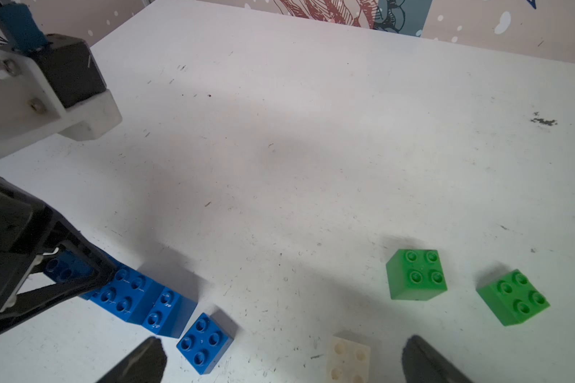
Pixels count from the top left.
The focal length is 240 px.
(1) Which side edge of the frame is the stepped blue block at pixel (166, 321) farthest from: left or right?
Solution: right
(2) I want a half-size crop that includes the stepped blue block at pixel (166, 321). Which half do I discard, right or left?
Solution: right
